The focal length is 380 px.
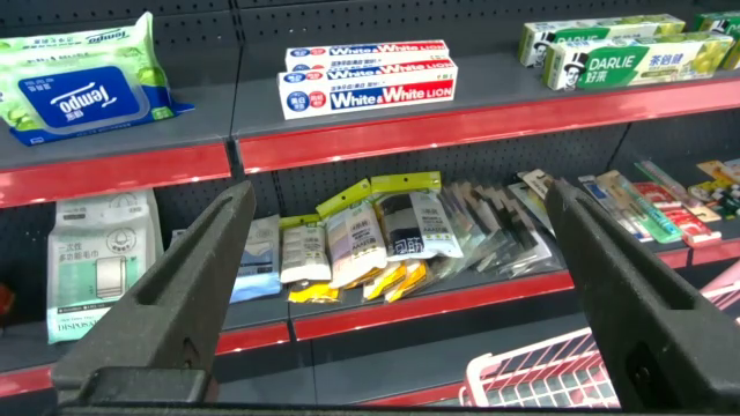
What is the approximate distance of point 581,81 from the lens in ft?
1.528

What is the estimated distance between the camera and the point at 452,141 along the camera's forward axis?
45.5cm

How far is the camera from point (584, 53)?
1.465 feet

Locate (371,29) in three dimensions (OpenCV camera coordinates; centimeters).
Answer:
(0.9, -30.5, 65.3)

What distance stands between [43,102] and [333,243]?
1.652 feet

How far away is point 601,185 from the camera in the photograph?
930 millimetres

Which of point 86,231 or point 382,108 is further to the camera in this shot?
point 86,231

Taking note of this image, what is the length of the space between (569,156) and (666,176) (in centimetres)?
26.1

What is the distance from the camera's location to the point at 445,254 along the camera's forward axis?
68.8cm

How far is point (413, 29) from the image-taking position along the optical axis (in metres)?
0.650

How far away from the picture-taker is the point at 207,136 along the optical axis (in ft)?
1.392

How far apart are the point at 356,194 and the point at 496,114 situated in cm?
42.4

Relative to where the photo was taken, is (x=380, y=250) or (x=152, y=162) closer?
(x=152, y=162)

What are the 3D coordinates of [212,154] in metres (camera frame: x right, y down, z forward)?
(-0.170, -0.059, 0.423)

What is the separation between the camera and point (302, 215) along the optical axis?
0.889m

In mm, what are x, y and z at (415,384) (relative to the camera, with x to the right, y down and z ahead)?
(125, 450, 975)

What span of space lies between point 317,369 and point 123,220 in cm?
59.2

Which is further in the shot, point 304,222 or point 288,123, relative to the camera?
point 304,222

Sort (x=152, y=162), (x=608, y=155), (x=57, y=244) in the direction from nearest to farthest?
(x=152, y=162)
(x=57, y=244)
(x=608, y=155)

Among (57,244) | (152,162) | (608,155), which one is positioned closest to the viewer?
(152,162)

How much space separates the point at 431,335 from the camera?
3.386 feet

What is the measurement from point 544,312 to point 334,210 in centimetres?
66.6

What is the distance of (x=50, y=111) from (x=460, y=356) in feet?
3.212
